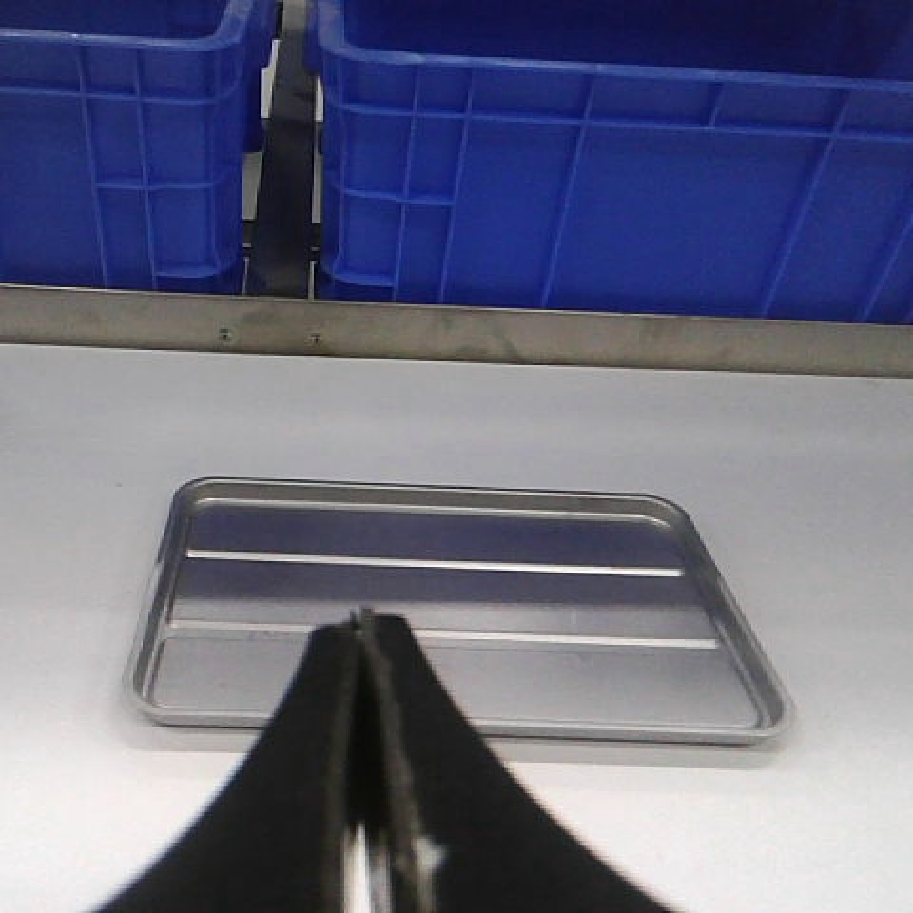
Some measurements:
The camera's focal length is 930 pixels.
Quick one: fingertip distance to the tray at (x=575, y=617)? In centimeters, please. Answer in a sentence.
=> The Euclidean distance from the gripper fingertips to the tray at (x=575, y=617) is 28.1 centimeters.
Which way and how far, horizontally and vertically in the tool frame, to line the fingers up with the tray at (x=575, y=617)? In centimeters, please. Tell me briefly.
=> Shift 8.9 centimeters right and 13.1 centimeters down.
